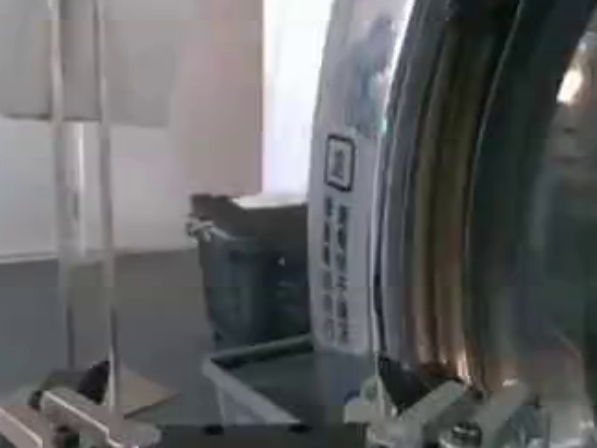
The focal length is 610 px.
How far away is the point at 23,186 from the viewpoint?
2.906 metres

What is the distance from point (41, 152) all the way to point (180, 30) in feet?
5.837

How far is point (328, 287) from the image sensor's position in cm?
25.6

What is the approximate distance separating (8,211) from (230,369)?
7.553ft

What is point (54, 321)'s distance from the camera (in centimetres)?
202.8

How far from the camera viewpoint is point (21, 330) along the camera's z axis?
1914 millimetres

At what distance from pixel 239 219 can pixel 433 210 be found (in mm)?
1318

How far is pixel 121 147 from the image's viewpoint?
9.885 feet

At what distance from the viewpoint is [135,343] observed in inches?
70.06

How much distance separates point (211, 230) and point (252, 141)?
1831mm

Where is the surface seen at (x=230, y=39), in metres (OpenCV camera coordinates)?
(-0.367, -0.963, 3.191)

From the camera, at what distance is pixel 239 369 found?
104.1 centimetres

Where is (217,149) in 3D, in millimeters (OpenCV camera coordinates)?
(-441, -397, 3232)

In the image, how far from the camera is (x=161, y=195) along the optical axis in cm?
313.5

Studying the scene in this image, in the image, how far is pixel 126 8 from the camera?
4.397ft

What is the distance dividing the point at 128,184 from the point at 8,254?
2.286 feet

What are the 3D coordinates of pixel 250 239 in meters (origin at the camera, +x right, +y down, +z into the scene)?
(-0.119, 0.037, 1.450)
